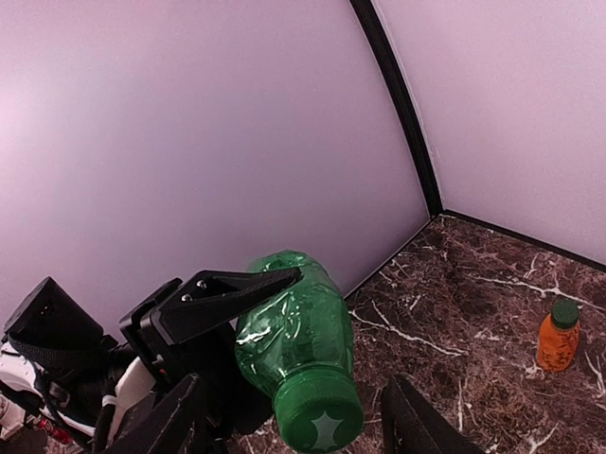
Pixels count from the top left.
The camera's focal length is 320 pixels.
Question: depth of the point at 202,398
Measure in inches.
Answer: 3.5

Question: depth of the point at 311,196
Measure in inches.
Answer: 24.7

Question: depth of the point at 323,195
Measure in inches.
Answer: 25.2

